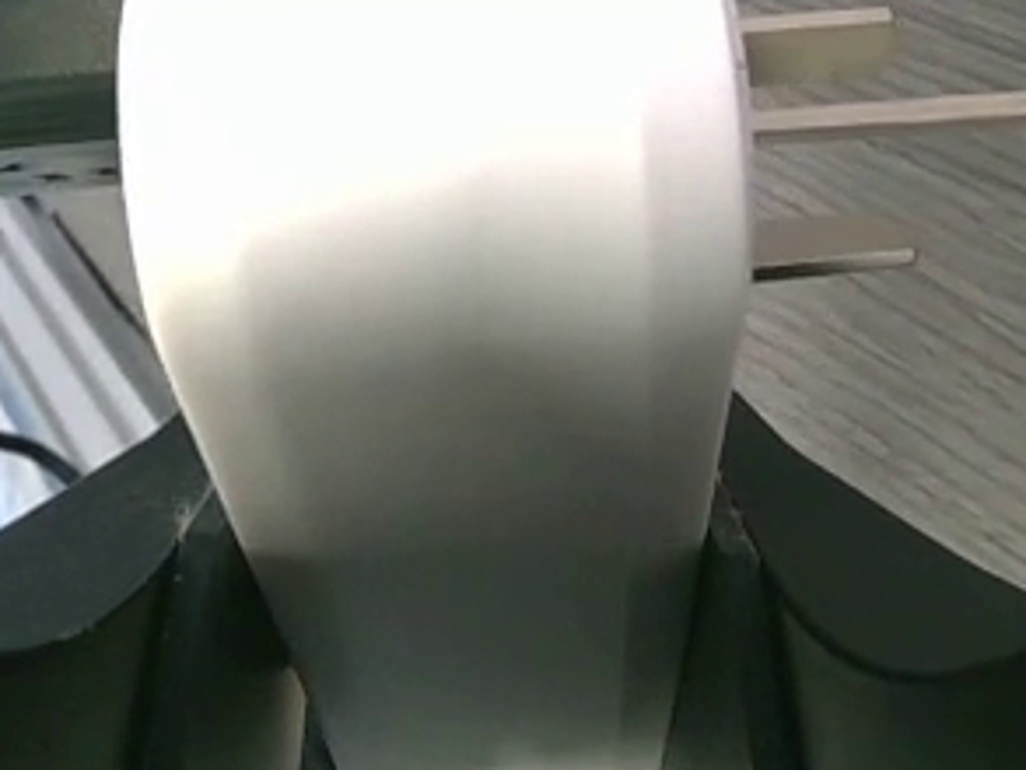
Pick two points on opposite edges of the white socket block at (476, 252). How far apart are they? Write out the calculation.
Physical size ≈ 3.3 cm
Edges: (139, 270), (751, 238)
Size in pixels = sqrt((751 - 139)^2 + (270 - 238)^2) = 613 px
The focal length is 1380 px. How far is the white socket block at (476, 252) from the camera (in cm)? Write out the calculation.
Distance = focal length * physical size / size in pixels = 1380 * 3.3 / 613 = 7.4 cm
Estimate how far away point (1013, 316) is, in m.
0.200
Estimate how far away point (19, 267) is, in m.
0.525
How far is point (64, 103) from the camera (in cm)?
13.3
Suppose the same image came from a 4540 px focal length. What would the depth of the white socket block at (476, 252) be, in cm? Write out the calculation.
Distance = focal length * physical size / size in pixels = 4540 * 3.3 / 613 = 24.4 cm
